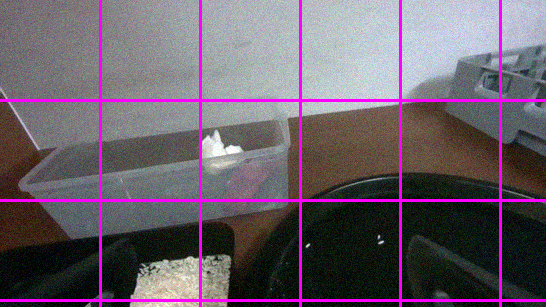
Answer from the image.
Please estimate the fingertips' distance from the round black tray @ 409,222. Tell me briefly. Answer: Measured from the fingertips, the round black tray @ 409,222 is 27.6 cm away.
